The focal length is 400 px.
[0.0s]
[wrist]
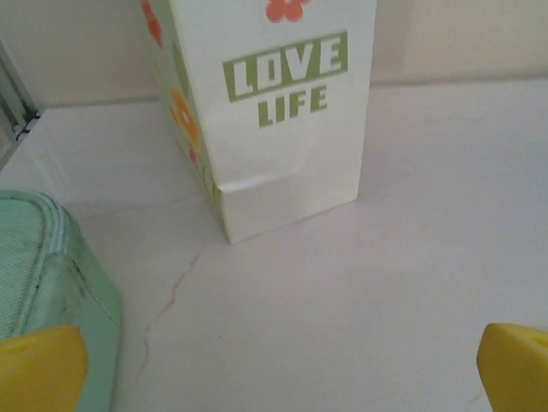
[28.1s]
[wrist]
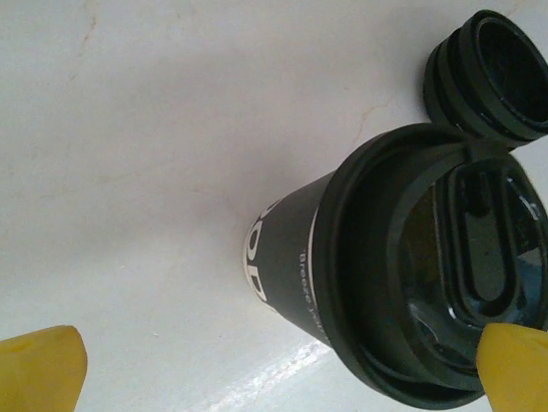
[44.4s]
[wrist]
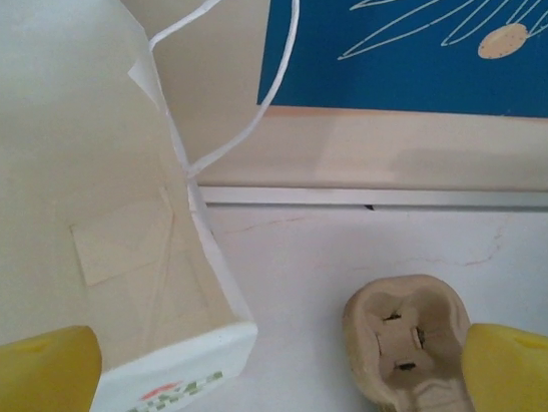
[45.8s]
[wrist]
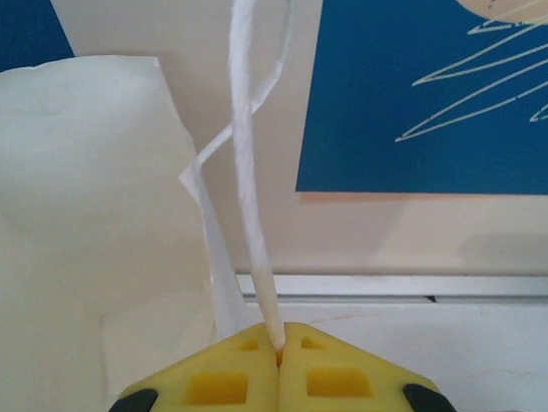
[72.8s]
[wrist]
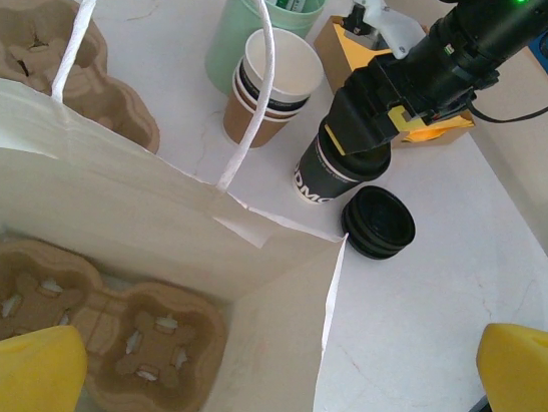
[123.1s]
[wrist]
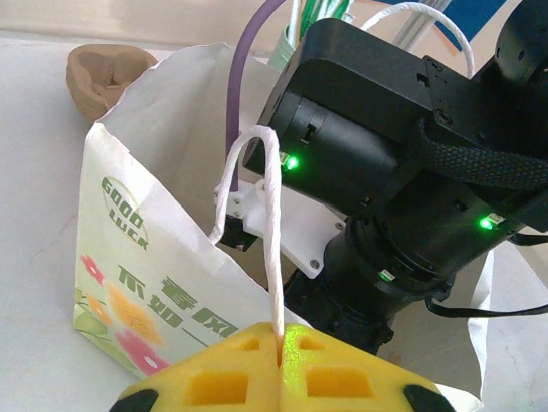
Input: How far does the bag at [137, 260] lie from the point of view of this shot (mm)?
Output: 198 mm
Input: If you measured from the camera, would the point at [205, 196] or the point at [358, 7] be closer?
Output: the point at [205, 196]
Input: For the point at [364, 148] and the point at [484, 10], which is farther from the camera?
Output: the point at [484, 10]
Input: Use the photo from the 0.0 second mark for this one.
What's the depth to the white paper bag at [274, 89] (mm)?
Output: 222 mm
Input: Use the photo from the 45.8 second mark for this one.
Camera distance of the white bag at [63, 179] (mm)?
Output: 246 mm
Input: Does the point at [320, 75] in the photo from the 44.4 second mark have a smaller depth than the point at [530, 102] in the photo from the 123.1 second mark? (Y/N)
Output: N
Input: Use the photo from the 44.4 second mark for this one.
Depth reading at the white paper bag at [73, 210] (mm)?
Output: 424 mm
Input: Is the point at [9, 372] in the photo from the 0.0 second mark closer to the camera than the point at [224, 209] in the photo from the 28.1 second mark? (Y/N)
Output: Y
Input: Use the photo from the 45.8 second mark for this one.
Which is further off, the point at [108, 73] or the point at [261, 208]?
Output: the point at [261, 208]
